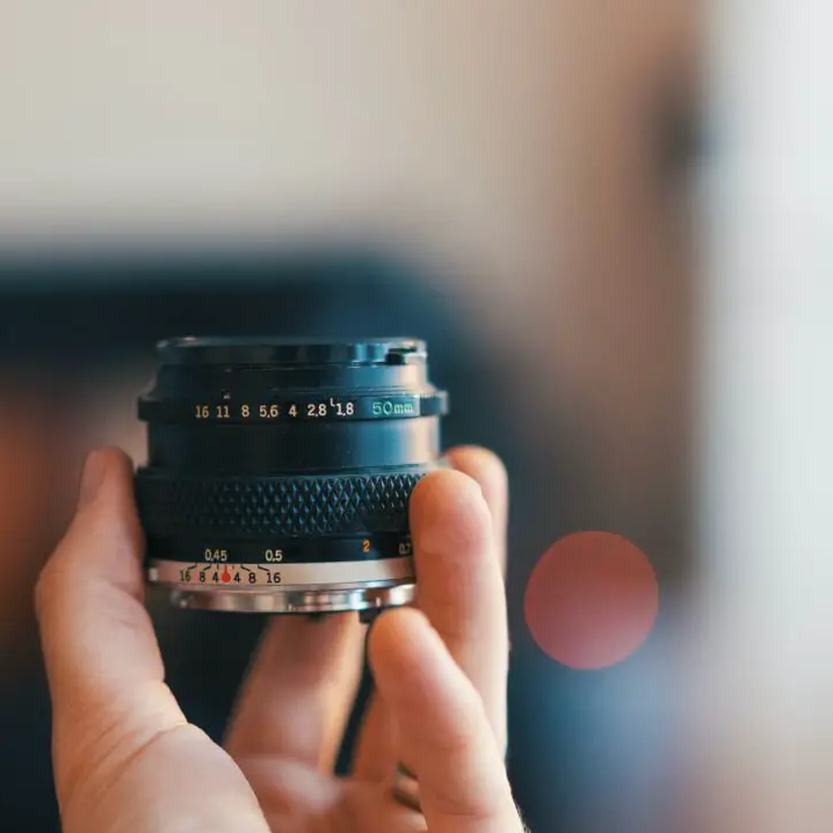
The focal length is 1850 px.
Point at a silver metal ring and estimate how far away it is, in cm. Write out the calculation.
Pixel: (294, 598)
Endpoints: (172, 600), (413, 595)
Apparent span = sqrt((413 - 172)^2 + (600 - 595)^2) = 241 px
True span ≈ 4.7 cm
Depth = focal length * true span / apparent span = 1850 * 4.7 / 241 = 36.1 cm
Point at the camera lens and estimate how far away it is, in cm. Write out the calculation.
Pixel: (285, 471)
Endpoints: (146, 541), (441, 393)
Apparent span = sqrt((441 - 146)^2 + (541 - 393)^2) = 330 px
True span ≈ 6.4 cm
Depth = focal length * true span / apparent span = 1850 * 6.4 / 330 = 35.9 cm
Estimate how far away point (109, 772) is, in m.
0.351
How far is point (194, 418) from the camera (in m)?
0.363
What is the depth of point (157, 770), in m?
0.344
